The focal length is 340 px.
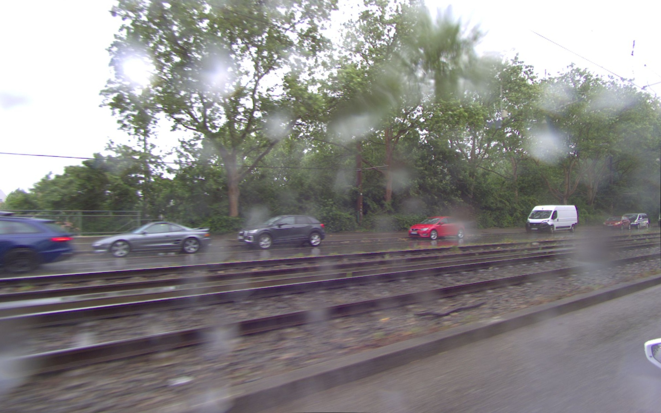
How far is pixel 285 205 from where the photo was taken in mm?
22666

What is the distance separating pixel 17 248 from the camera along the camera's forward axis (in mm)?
8524

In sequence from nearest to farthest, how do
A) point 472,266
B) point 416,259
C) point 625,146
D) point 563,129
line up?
1. point 472,266
2. point 416,259
3. point 563,129
4. point 625,146

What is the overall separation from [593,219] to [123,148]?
57085mm

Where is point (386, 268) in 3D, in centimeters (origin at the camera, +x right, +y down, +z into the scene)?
(122, 131, 780)

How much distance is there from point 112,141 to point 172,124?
17.7ft

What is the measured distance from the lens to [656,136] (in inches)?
1763

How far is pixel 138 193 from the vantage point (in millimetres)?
21678

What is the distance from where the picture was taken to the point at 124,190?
1993 cm

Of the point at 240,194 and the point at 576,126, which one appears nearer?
the point at 240,194

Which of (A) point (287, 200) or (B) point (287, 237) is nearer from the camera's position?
(B) point (287, 237)

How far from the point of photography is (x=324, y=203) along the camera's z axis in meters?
24.6

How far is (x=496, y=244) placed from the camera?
46.4 feet

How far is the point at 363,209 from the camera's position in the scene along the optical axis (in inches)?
1109

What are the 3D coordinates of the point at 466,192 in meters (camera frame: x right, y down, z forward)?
(13.10, -1.53, 33.28)

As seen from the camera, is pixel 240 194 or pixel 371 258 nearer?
pixel 371 258

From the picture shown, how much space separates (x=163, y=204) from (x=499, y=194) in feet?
107

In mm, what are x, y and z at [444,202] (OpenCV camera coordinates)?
(9976, -565, 30325)

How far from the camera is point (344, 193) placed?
2665cm

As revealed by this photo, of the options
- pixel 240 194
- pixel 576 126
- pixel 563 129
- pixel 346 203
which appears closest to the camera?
pixel 240 194

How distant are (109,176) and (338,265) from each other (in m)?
18.1

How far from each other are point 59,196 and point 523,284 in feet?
68.0

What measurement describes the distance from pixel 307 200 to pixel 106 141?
44.3ft
